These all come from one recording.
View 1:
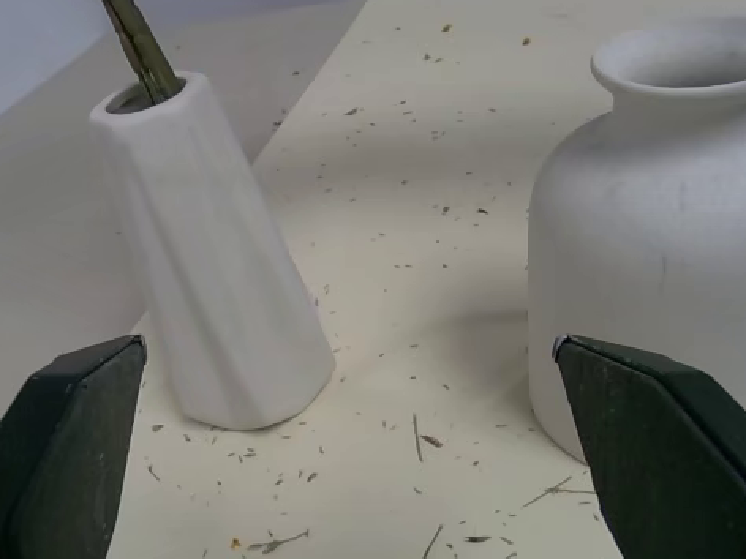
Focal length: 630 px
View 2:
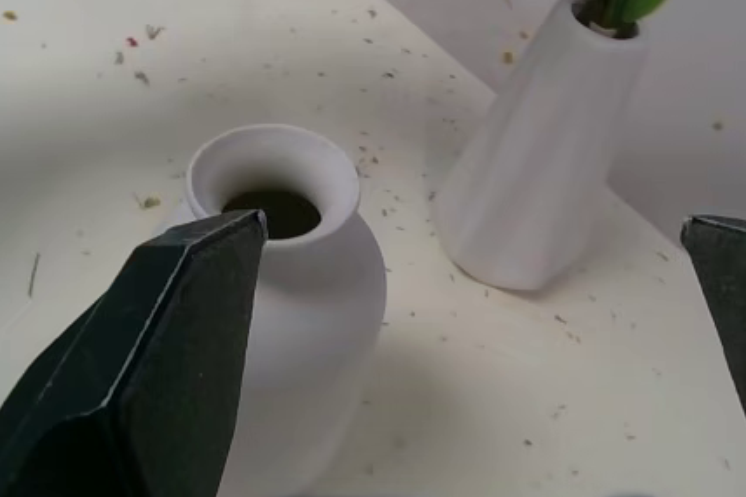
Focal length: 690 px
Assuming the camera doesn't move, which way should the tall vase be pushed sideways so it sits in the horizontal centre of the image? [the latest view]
left

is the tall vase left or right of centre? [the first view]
left

